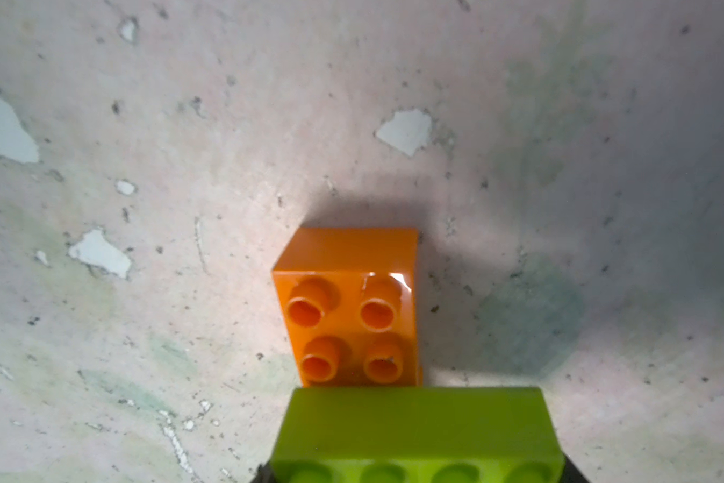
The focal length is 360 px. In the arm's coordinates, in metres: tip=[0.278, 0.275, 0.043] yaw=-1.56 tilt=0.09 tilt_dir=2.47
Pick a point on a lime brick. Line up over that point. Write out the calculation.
Lime brick: at (418, 444)
Where the gripper would land: (410, 465)
Error right in the image ≈ 0.002 m
Error up in the image ≈ 0.022 m
Image right, in the arm's axes = (cos(yaw), sin(yaw)) = (cos(-1.56), sin(-1.56)) = (0.011, -1.000)
Image up, in the arm's axes = (-sin(yaw), cos(yaw)) = (1.000, 0.011)
Move = error right × image right + error up × image up = 0.002 × (0.011, -1.000) + 0.022 × (1.000, 0.011) = (0.022, -0.002) m
New position = tip + move = (0.278, 0.275) + (0.022, -0.002) = (0.300, 0.273) m
Length of the move = √(0.022² + (-0.002)²) = 0.022 m
Lined up before the move (within 0.02 m)? 0.022 ≥ 0.02, so no
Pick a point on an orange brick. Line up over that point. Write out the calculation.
Orange brick: at (349, 305)
Where the gripper would land: (410, 465)
Error right in the image ≈ -0.014 m
Error up in the image ≈ 0.043 m
Image right, in the arm's axes = (cos(yaw), sin(yaw)) = (cos(-1.56), sin(-1.56)) = (0.011, -1.000)
Image up, in the arm's axes = (-sin(yaw), cos(yaw)) = (1.000, 0.011)
Move = error right × image right + error up × image up = -0.014 × (0.011, -1.000) + 0.043 × (1.000, 0.011) = (0.043, 0.014) m
New position = tip + move = (0.278, 0.275) + (0.043, 0.014) = (0.321, 0.289) m
Length of the move = √(0.043² + 0.014²) = 0.045 m
Lined up before the move (within 0.02 m)? 0.045 ≥ 0.02, so no
